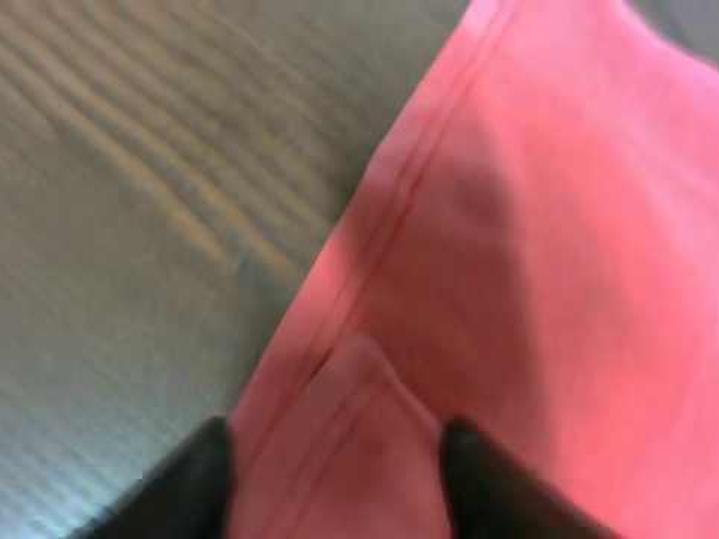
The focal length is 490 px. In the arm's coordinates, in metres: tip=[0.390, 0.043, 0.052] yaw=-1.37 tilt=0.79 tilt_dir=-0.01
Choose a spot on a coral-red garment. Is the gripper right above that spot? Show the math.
Coral-red garment: pixel (562, 270)
Spot straight below the gripper: (291, 435)
Offset right in the picture ≈ 0.104 m
Offset up in the picture ≈ 0.063 m
Picture right, in the arm's axes = (cos(yaw), sin(yaw)) = (cos(-1.37), sin(-1.37)) = (0.199, -0.980)
Picture up, in the arm's axes = (-sin(yaw), cos(yaw)) = (0.980, 0.199)
Move = offset right · picture right + offset up · picture up = 0.104 · (0.199, -0.980) + 0.063 · (0.980, 0.199) = (0.082, -0.089) m
New position = tip + move = (0.390, 0.043) + (0.082, -0.089) = (0.472, -0.046) m
Distance to move = √(0.082² + (-0.089)²) = 0.121 m
Lined up (within 0.02 m)? 0.121 ≥ 0.02, so no
